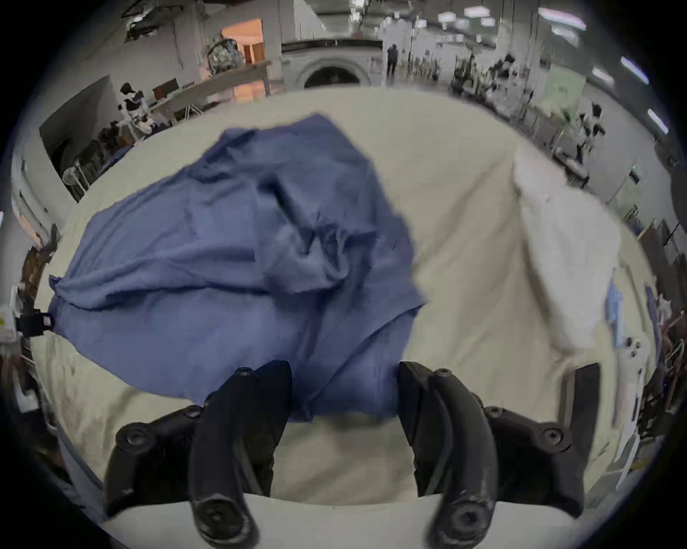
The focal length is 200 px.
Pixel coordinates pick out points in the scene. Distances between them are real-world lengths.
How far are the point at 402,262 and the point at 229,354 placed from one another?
17.2cm

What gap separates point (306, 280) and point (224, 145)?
0.223 m

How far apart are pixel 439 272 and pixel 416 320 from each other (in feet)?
0.133

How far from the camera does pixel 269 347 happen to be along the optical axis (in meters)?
0.161

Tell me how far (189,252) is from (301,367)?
5.76 inches

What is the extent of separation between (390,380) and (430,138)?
0.332 meters

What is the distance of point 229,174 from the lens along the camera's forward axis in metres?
0.204

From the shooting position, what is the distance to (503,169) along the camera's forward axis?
0.727 ft

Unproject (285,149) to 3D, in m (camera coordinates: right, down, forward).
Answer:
(-0.071, -0.154, 0.215)

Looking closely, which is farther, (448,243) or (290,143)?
(290,143)

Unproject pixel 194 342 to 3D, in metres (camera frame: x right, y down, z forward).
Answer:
(-0.153, 0.070, 0.165)

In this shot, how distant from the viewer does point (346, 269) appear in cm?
18.6

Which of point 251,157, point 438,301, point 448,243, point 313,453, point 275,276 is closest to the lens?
point 313,453

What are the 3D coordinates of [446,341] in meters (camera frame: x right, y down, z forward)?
(0.066, 0.043, 0.115)

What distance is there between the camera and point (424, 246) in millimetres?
152

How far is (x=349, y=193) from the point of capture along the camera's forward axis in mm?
193

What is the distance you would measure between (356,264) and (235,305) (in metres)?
0.127

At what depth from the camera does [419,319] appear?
0.125 m

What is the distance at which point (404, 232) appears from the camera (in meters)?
0.159

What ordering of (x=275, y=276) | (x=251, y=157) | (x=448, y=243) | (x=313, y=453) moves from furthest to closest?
(x=251, y=157)
(x=275, y=276)
(x=448, y=243)
(x=313, y=453)

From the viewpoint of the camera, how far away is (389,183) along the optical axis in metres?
0.191

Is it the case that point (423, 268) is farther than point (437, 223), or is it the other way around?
point (437, 223)
